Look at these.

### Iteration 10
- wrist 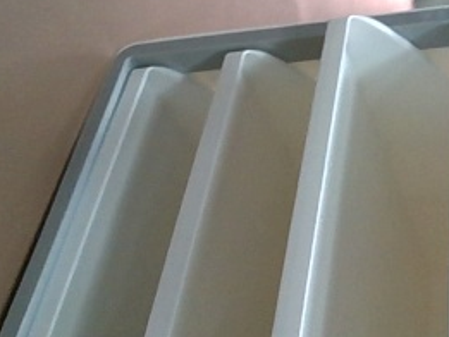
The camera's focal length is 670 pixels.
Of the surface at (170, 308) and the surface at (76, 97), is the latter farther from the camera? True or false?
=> True
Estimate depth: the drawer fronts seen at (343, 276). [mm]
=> About 318 millimetres.

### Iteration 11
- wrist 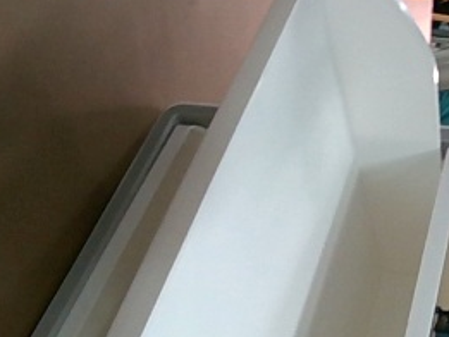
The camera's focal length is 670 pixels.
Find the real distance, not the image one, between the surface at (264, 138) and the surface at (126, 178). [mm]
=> Approximately 201 millimetres.
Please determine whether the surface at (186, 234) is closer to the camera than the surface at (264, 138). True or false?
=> True
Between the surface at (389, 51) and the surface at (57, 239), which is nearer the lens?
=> Closer: the surface at (389, 51)

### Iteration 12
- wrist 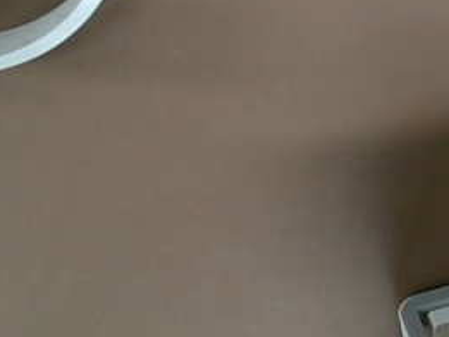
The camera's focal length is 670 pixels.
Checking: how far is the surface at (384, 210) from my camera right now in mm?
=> Looks like 406 millimetres.
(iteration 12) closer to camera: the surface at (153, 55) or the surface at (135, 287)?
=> the surface at (153, 55)
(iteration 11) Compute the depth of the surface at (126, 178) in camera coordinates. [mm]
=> 469 millimetres, roughly.

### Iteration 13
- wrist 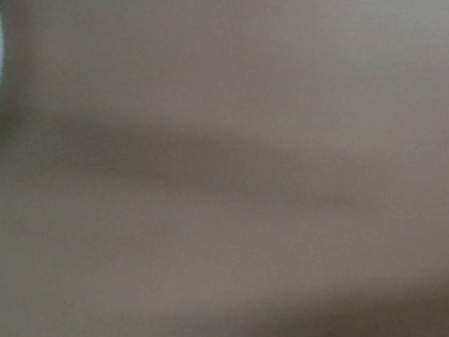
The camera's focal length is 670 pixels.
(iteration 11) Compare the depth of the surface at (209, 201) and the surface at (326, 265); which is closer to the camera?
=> The surface at (209, 201) is closest.
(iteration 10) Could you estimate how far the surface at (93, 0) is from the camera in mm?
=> Somewhere near 408 millimetres.
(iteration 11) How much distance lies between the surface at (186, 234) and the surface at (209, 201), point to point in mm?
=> About 18 millimetres, straight-line.
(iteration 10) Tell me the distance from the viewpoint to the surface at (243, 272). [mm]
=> Roughly 353 millimetres from the viewpoint.
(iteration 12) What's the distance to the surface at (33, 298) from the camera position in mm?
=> Estimated at 424 millimetres.
